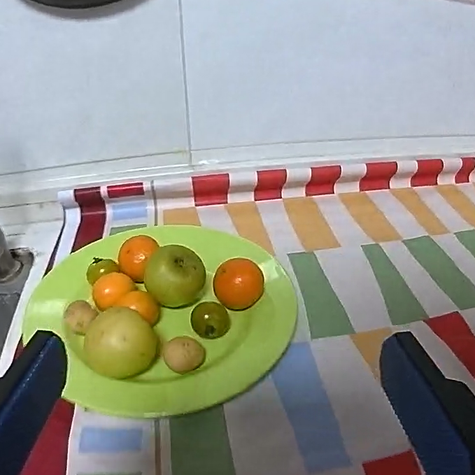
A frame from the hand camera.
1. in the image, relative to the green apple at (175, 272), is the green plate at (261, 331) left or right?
right
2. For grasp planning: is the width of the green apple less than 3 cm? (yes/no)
No.
